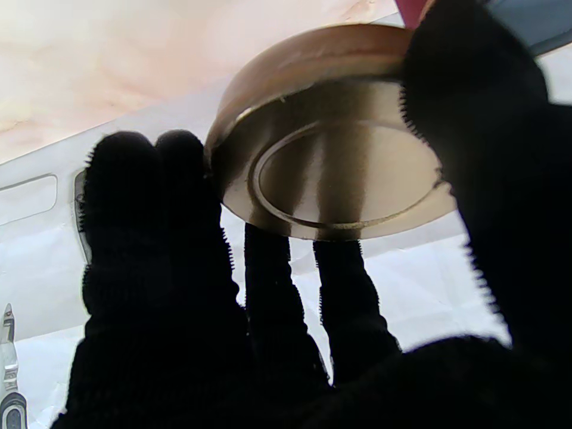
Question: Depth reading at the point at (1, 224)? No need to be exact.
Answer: Approximately 0.39 m.

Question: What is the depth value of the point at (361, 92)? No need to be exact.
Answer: Approximately 0.08 m.

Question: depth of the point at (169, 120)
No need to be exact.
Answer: Approximately 0.38 m.

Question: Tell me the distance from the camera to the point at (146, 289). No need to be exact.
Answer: Approximately 0.07 m.

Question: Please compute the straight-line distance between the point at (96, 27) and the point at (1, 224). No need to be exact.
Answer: Approximately 0.30 m.

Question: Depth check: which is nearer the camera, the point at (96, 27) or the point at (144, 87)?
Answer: The point at (96, 27).

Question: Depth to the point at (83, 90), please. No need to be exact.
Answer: Approximately 0.30 m.

